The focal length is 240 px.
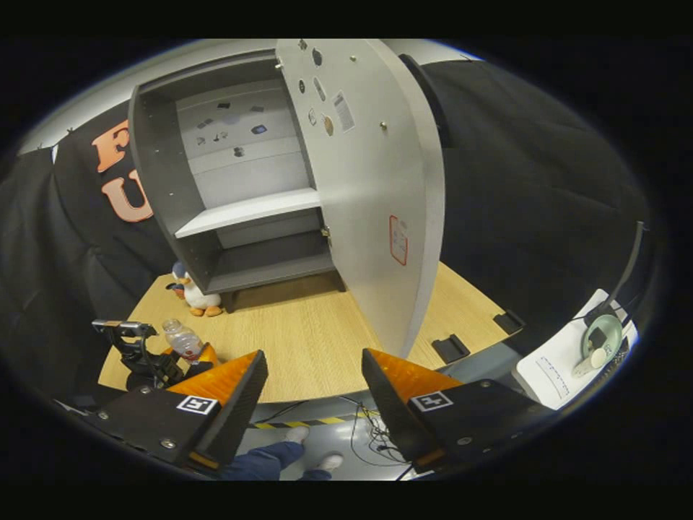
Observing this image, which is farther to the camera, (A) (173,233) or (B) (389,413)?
(A) (173,233)

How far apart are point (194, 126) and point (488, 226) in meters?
1.427

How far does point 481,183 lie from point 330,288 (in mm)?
970

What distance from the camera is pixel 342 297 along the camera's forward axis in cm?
69.1

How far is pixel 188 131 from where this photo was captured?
561 millimetres

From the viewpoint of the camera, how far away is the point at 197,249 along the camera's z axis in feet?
1.974

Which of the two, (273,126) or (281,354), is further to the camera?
(273,126)

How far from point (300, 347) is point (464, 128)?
1.298 metres

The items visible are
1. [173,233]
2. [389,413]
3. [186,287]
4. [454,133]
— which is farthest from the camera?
[454,133]

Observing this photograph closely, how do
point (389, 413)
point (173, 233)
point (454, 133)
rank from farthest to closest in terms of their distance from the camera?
point (454, 133) → point (173, 233) → point (389, 413)

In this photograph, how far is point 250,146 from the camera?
69.1 centimetres

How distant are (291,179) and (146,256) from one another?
0.975 metres

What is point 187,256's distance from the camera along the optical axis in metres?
0.519

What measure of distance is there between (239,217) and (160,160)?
1.054 ft

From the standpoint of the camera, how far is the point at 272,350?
510 mm

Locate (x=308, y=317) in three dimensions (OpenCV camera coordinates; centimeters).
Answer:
(-10.3, 18.3, 61.8)

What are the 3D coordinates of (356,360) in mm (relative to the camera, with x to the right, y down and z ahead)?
(31, 255, 471)

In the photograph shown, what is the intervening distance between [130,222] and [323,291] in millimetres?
1106

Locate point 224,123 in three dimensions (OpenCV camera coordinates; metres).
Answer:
(-0.413, -0.573, 0.601)

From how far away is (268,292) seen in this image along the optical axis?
74.5 centimetres

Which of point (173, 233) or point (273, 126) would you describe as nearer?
point (173, 233)

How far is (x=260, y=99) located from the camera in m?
0.594

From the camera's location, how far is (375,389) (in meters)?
0.116
